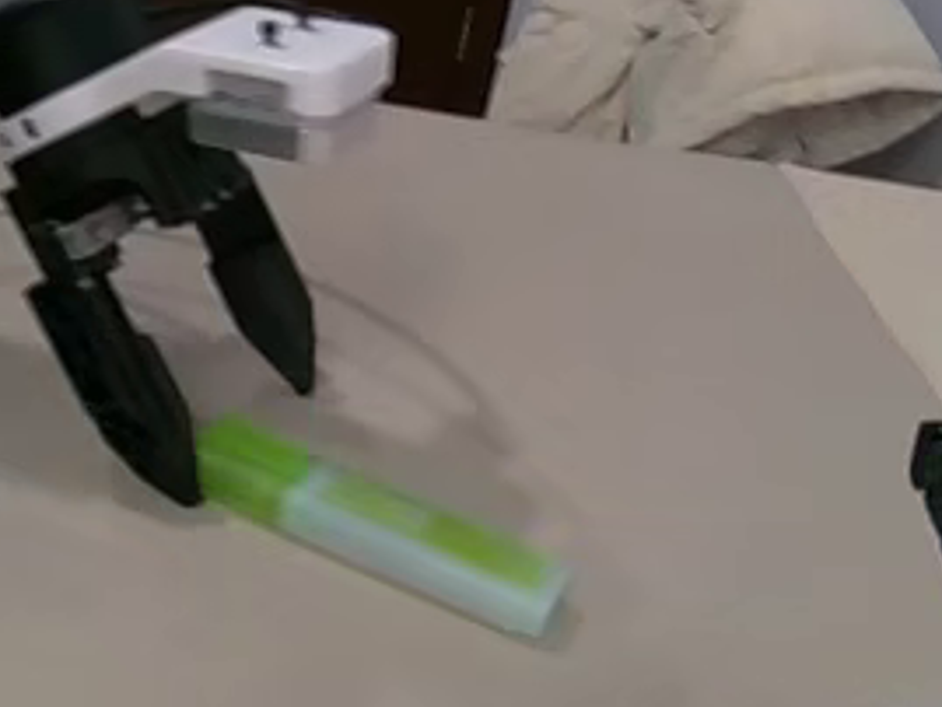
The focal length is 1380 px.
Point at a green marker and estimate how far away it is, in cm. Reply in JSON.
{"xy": [390, 537], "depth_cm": 37.0}
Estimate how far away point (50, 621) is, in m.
0.336
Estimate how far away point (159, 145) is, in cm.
35.5
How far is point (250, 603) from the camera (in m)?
0.356
